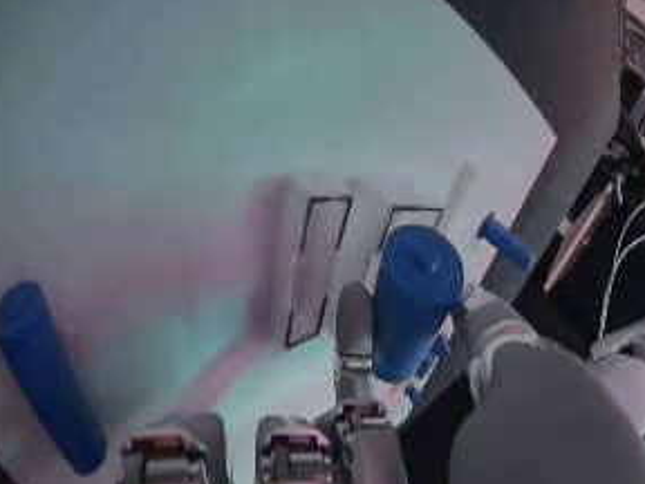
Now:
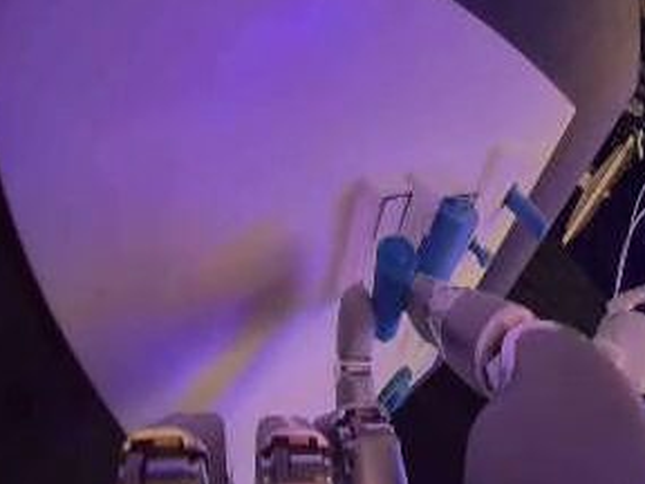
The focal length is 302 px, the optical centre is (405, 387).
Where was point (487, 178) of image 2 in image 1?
[456, 201]
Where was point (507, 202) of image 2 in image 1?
[483, 233]
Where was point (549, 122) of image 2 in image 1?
[531, 151]
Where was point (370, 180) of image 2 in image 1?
[301, 180]
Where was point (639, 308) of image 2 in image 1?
[625, 350]
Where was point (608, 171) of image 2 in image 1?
[587, 218]
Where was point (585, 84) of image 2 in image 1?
[567, 111]
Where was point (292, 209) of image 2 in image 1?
[191, 208]
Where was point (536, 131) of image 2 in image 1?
[514, 154]
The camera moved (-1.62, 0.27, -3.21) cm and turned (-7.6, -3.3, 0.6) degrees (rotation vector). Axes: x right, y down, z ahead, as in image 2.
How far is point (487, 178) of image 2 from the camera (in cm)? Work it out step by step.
Match in image 1: (456, 201)
Lens distortion: too large to triangulate
Estimated depth ≈ 19.5 cm
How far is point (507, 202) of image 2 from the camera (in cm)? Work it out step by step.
Match in image 1: (483, 233)
Lens distortion: too large to triangulate
Estimated depth ≈ 23.0 cm
